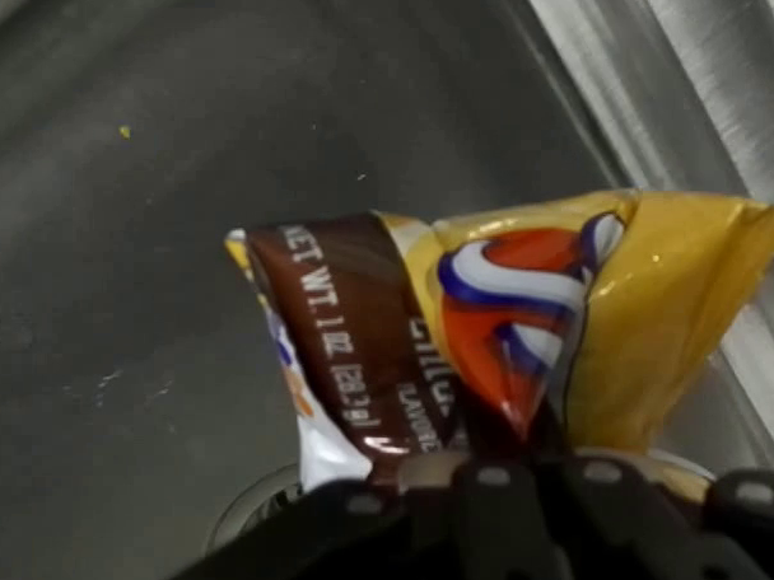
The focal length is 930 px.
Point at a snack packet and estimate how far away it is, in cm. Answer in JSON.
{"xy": [563, 303], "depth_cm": 14.5}
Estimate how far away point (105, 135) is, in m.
0.335
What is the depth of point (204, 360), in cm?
39.0
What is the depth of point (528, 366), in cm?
14.5
